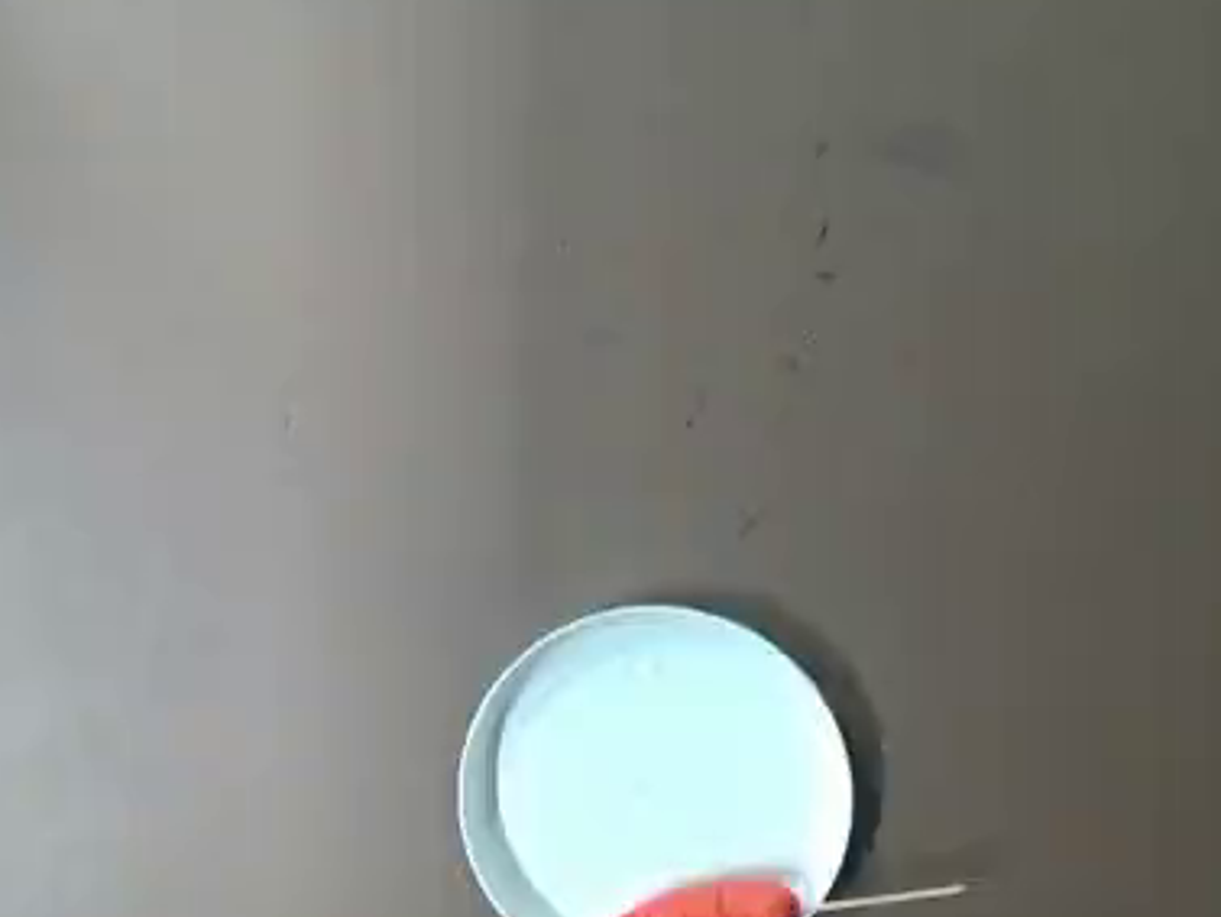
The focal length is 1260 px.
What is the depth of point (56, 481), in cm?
61.0
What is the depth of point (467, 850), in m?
0.60
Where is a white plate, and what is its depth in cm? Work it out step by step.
Position in the image: (652, 750)
Edges: (461, 797), (850, 797)
Size in pixels = 850 − 461 = 389 px
Physical size ≈ 18.3 cm
Depth = focal length × physical size ÷ size in pixels = 1260 × 18.3 ÷ 389 = 59.3 cm
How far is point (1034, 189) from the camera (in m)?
0.56
